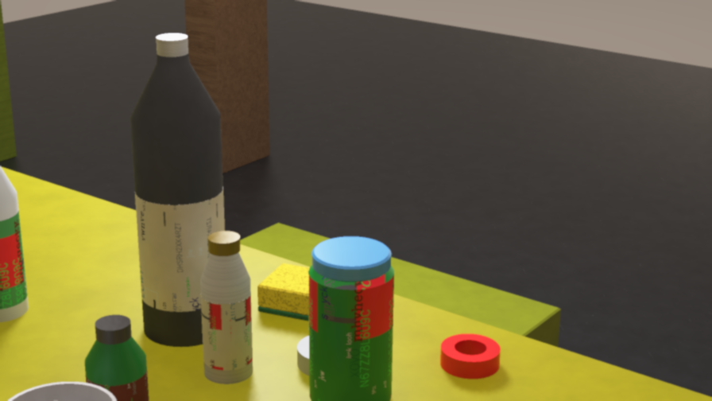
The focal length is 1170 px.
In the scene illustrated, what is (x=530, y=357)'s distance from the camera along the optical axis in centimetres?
118.1

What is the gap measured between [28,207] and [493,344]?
27.76 inches

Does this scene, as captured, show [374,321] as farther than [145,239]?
No

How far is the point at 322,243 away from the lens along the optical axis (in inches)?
41.82

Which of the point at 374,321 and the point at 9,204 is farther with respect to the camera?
the point at 9,204

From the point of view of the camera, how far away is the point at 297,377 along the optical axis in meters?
1.140

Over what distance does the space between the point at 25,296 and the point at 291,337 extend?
0.967 ft

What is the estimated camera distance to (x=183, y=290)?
1173 mm

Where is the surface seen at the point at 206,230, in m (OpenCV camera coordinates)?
(-0.148, 0.030, 1.162)

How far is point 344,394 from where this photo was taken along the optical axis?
105.6 centimetres

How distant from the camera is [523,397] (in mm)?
1108

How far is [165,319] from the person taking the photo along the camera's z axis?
1.187 metres

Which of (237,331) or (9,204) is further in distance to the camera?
(9,204)

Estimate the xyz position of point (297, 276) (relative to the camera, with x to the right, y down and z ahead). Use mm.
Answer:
(-64, 83, 1282)

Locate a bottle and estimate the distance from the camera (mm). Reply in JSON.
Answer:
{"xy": [176, 192], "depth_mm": 1136}

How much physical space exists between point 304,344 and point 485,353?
179 millimetres

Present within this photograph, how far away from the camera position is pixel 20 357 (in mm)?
1172

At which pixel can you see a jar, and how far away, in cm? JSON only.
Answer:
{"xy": [350, 321], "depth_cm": 102.9}

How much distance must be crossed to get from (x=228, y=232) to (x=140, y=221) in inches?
4.41
